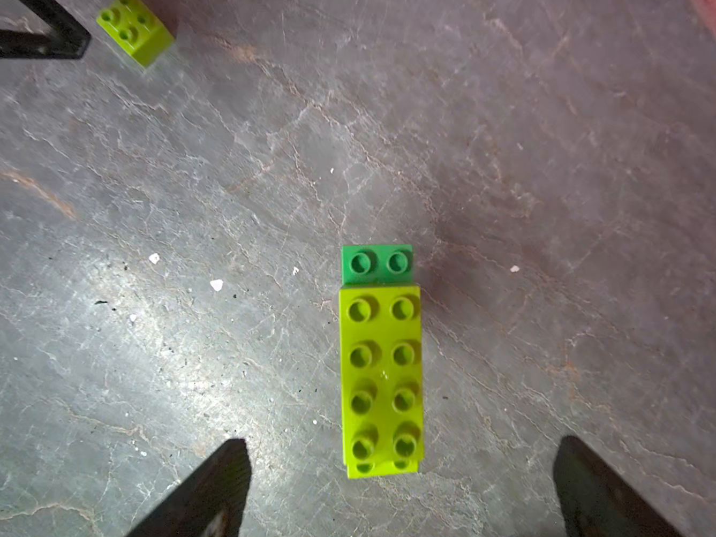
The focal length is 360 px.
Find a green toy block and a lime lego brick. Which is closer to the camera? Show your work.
Green toy block: pixel (126, 19), depth: about 25.2 cm
Lime lego brick: pixel (379, 311), depth: about 13.8 cm
Compare the depths: 13.8 < 25.2
Answer: lime lego brick
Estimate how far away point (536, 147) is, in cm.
31.2
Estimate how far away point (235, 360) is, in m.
0.28
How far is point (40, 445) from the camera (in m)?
0.26
